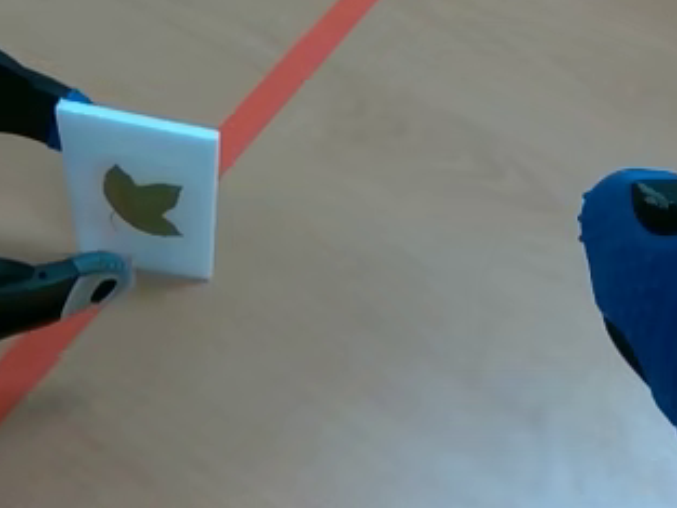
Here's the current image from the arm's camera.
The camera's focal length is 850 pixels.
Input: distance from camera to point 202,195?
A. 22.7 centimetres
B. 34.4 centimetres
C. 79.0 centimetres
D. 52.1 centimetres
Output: B
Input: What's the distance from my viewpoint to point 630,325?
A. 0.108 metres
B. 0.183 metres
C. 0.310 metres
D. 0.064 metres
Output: A
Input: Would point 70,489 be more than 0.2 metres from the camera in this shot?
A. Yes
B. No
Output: A
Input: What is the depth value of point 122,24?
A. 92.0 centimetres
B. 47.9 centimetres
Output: B
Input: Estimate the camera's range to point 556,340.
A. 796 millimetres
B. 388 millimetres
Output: B
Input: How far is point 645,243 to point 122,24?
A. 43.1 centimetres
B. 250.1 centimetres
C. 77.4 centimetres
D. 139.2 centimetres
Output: A
